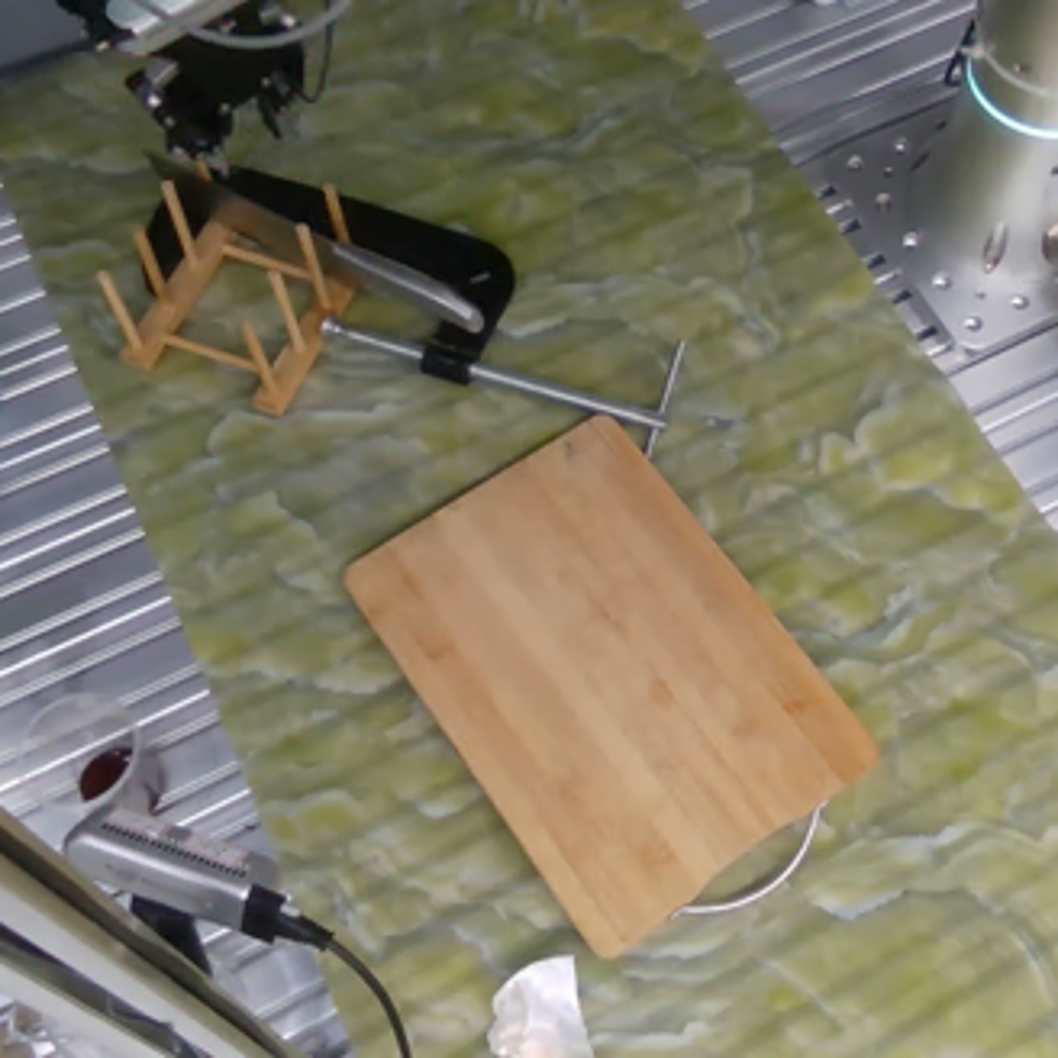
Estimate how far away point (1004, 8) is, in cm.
102.1
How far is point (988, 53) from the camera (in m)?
1.060
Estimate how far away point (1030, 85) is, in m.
1.046
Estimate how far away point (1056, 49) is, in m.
1.011
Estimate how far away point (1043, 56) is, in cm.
102.0
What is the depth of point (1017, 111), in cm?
107.1
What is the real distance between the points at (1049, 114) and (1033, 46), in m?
0.061
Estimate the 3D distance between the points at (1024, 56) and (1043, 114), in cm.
5.2
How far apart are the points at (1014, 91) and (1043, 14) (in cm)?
7.5
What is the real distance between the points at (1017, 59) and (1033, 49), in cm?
1.8
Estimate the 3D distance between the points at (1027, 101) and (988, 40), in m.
0.051
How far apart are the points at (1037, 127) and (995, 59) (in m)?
0.059
